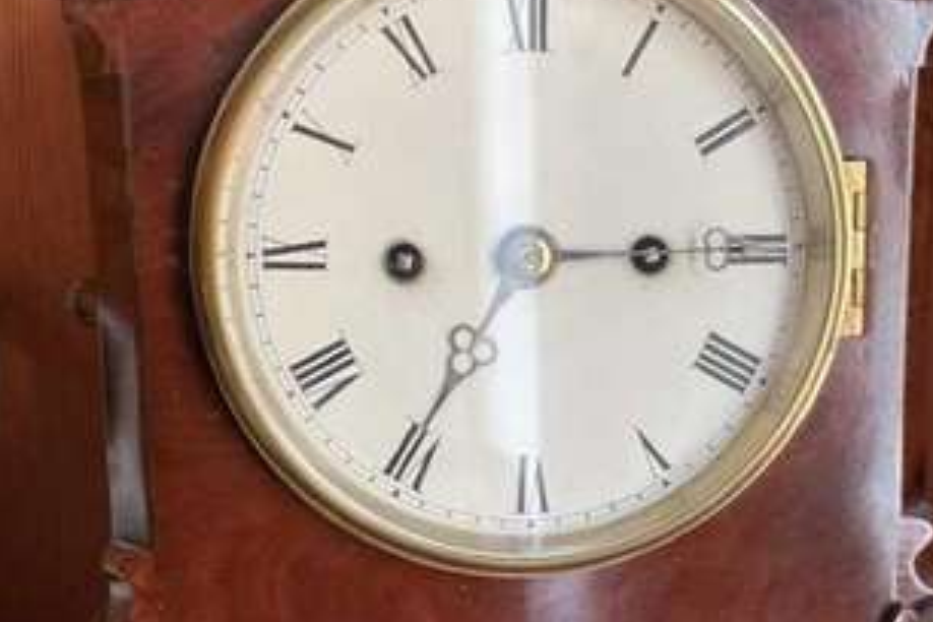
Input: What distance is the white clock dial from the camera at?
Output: Looks like 67.4 cm.
